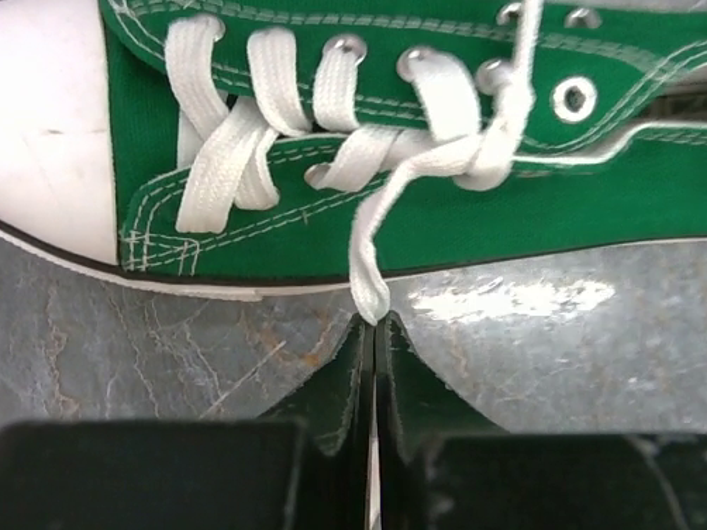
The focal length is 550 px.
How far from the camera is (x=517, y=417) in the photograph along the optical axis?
0.644ft

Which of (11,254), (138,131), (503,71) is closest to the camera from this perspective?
(503,71)

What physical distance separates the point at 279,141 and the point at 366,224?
2.7 cm

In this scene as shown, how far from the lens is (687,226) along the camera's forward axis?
14.6 centimetres

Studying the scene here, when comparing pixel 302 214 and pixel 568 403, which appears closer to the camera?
pixel 302 214

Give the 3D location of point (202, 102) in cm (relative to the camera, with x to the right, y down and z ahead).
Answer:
(-3.4, -3.7, 12.5)

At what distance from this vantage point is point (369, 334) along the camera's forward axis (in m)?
0.127

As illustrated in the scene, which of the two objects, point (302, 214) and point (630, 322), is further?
point (630, 322)

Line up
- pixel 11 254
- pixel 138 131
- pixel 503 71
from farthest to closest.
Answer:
pixel 11 254 > pixel 138 131 > pixel 503 71

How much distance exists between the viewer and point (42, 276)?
0.597 ft

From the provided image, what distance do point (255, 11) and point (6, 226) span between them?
8.5cm

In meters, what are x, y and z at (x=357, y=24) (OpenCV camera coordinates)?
(0.001, -0.056, 0.129)

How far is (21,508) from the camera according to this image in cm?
3.2

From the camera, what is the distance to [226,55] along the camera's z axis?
124 millimetres

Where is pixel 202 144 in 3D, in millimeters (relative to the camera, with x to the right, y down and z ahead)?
(-36, -29, 133)

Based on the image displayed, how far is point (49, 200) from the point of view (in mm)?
141

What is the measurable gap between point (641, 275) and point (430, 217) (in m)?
0.093

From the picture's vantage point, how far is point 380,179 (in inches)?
5.40

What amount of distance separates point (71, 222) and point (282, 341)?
0.075 meters

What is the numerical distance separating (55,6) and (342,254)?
0.091m

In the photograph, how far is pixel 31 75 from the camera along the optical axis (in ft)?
0.431

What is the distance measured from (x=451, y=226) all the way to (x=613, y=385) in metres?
0.100

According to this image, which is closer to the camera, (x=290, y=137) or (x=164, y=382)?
(x=290, y=137)
